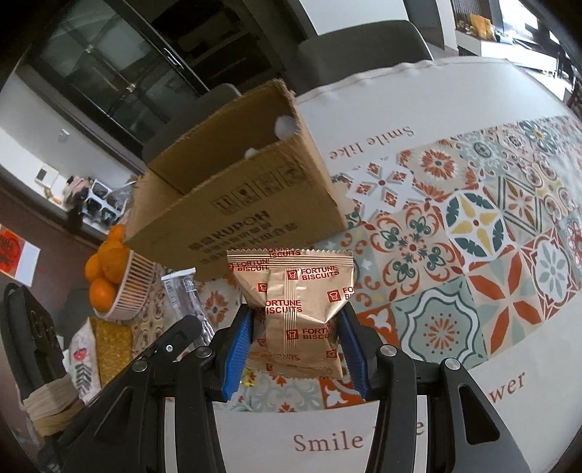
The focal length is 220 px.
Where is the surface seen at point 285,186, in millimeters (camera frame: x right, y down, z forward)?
(-7, -52, 180)

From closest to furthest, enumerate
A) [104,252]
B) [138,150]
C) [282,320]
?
[282,320] → [104,252] → [138,150]

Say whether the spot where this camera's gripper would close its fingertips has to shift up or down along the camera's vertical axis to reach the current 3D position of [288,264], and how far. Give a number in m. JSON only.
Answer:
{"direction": "up", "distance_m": 0.029}

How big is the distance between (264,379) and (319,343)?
0.180 m

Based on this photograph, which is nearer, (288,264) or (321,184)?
(288,264)

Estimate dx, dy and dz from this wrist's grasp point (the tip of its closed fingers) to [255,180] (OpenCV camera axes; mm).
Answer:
(-31, -91, 39)

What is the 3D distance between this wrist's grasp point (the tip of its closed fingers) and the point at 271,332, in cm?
3.0

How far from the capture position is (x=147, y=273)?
15.33 inches

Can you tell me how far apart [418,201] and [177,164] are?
33.7 cm

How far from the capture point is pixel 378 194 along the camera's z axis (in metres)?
0.268

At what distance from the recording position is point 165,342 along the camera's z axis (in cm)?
12.2

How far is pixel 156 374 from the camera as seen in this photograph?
6.6cm

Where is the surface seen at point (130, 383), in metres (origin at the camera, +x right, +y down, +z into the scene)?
(-0.060, 0.049, 0.055)

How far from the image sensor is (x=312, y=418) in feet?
0.647

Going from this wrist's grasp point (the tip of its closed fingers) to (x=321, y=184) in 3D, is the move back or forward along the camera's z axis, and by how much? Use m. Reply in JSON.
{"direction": "forward", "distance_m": 0.056}

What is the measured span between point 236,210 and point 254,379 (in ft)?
0.660

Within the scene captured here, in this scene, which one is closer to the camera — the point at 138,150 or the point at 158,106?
the point at 158,106

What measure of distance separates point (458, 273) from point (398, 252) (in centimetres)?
7.5

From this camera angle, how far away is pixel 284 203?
19.9 centimetres

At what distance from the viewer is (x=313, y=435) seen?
0.188 metres

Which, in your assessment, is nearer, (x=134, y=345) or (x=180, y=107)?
(x=134, y=345)

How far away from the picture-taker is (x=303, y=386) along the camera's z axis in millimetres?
218

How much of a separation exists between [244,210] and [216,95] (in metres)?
0.447

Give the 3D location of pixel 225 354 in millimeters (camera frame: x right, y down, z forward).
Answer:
(-26, 39, 76)

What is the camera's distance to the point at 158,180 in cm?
29.1

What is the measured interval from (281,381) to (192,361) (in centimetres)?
19.6

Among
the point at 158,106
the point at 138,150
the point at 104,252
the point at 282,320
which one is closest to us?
the point at 282,320
